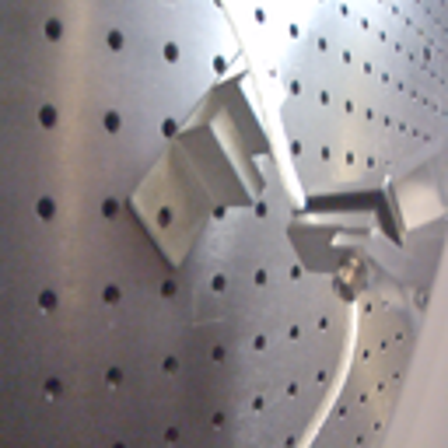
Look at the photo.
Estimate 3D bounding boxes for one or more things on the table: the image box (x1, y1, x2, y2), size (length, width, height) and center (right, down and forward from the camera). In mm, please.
- silver metal bracket: [130, 63, 270, 266], [71, 30, 29], [-2, -21, 148] mm

